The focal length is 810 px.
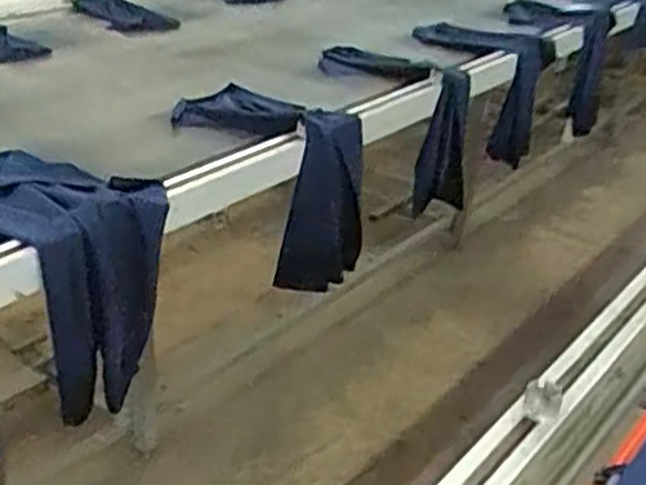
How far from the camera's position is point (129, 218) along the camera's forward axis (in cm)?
121.1

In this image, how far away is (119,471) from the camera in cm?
171.4

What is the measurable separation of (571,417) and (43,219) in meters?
0.792

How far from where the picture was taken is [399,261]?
274.9 centimetres

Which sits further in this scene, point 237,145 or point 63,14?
point 63,14

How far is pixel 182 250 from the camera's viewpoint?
262.2 cm

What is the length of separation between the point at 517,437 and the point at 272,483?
98.3cm

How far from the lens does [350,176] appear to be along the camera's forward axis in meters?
1.530

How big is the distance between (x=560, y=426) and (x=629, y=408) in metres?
0.208

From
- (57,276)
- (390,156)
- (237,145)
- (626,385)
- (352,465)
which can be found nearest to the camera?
(626,385)

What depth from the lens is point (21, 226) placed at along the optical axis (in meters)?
1.184

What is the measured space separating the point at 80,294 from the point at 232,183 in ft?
1.286

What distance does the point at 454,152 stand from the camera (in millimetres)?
2437

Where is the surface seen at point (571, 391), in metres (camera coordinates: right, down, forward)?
(0.285, 0.172, 0.951)

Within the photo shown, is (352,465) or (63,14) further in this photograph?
(63,14)

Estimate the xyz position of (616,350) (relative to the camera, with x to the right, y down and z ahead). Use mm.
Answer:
(373, 138, 1058)

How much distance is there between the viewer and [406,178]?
273.8 cm

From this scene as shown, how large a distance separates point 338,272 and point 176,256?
1116mm

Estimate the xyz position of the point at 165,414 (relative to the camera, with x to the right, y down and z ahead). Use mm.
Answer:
(-387, 423, 1949)

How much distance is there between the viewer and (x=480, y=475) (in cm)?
80.0

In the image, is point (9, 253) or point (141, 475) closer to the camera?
point (9, 253)

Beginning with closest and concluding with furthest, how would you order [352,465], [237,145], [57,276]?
[57,276], [237,145], [352,465]

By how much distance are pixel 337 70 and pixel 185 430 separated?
1069 mm
